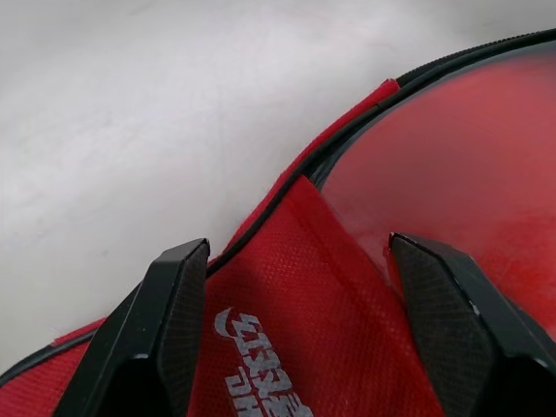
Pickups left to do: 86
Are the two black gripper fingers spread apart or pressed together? The two fingers are spread apart.
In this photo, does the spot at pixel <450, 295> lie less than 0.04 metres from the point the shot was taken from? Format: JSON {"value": false}
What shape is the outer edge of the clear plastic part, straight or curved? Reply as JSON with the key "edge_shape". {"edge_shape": "curved"}
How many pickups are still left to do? There are 86 pickups left to do.
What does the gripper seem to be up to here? It seems to be reaching down to handle a red fabric item with black trim.
